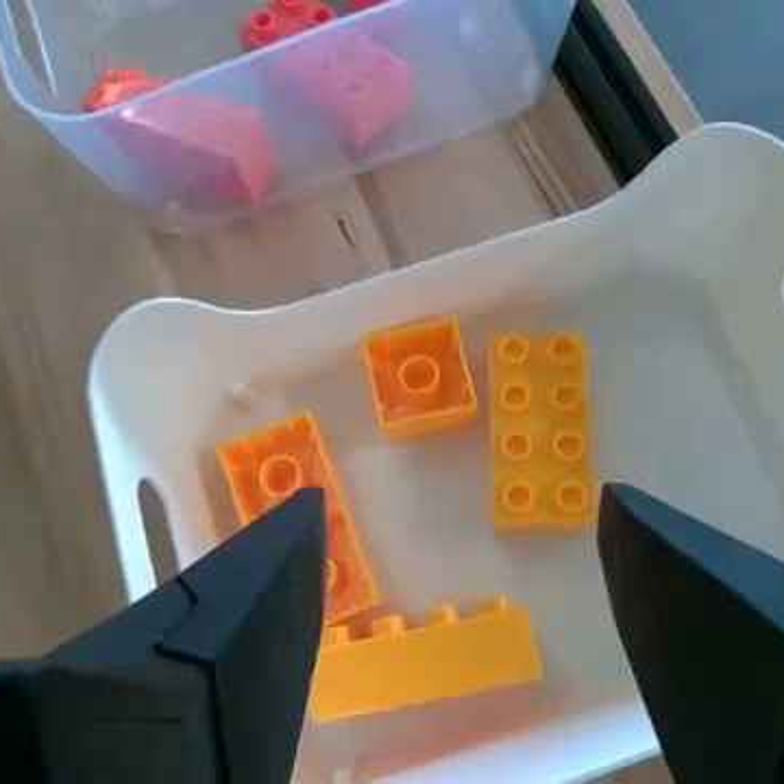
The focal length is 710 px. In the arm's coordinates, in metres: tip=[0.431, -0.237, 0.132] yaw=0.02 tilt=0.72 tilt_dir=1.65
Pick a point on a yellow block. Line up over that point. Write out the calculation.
Yellow block: pixel (536, 362)
Spot straight below the gripper: (454, 591)
Error right in the image ≈ 0.028 m
Error up in the image ≈ 0.070 m
Image right, in the arm's axes = (cos(yaw), sin(yaw)) = (cos(0.02), sin(0.02)) = (1.000, 0.020)
Image up, in the arm's axes = (-sin(yaw), cos(yaw)) = (-0.020, 1.000)
Move = error right * image right + error up * image up = 0.028 * (1.000, 0.020) + 0.070 * (-0.020, 1.000) = (0.027, 0.071) m
Goal = tip + move = (0.431, -0.237) + (0.027, 0.071) = (0.458, -0.166) m
Distance to move = sqrt(0.027^2 + 0.071^2) = 0.076 m
Lined up already (within 0.02 m)? 0.076 >= 0.02, so no
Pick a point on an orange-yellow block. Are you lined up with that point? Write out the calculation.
Orange-yellow block: pixel (401, 667)
Spot straight below the gripper: (454, 591)
Error right in the image ≈ -0.015 m
Error up in the image ≈ -0.024 m
Image right, in the arm's axes = (cos(yaw), sin(yaw)) = (cos(0.02), sin(0.02)) = (1.000, 0.020)
Image up, in the arm's axes = (-sin(yaw), cos(yaw)) = (-0.020, 1.000)
Move = error right * image right + error up * image up = -0.015 * (1.000, 0.020) + (-0.024) * (-0.020, 1.000) = (-0.015, -0.024) m
Goal = tip + move = (0.431, -0.237) + (-0.015, -0.024) = (0.416, -0.261) m
Distance to move = sqrt((-0.015)^2 + (-0.024)^2) = 0.028 m
Lined up (within 0.02 m)? 0.028 >= 0.02, so no
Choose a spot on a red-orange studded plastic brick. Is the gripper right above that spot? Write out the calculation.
Red-orange studded plastic brick: pixel (417, 358)
Spot straight below the gripper: (454, 591)
Error right in the image ≈ -0.012 m
Error up in the image ≈ 0.073 m
Image right, in the arm's axes = (cos(yaw), sin(yaw)) = (cos(0.02), sin(0.02)) = (1.000, 0.020)
Image up, in the arm's axes = (-sin(yaw), cos(yaw)) = (-0.020, 1.000)
Move = error right * image right + error up * image up = -0.012 * (1.000, 0.020) + 0.073 * (-0.020, 1.000) = (-0.013, 0.073) m
Goal = tip + move = (0.431, -0.237) + (-0.013, 0.073) = (0.418, -0.164) m
Distance to move = sqrt((-0.013)^2 + 0.073^2) = 0.074 m
Lined up (within 0.02 m)? 0.074 >= 0.02, so no
